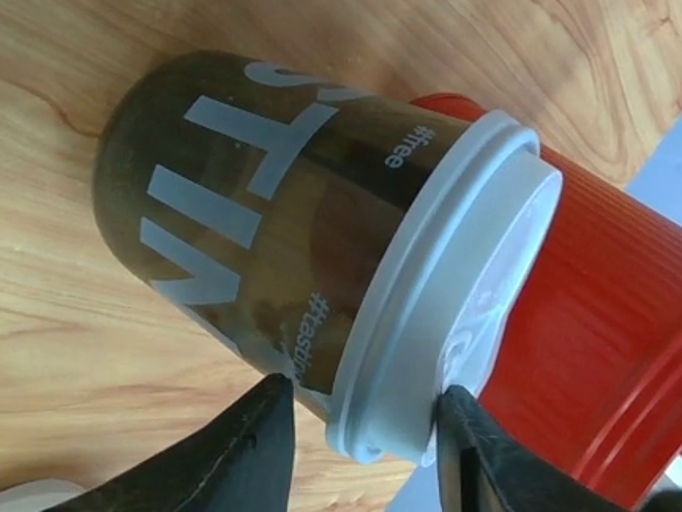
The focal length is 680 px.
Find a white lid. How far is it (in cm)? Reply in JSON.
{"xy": [458, 258], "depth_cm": 12.8}
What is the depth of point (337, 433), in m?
0.14
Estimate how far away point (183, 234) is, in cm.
16.1
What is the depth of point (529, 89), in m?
0.31
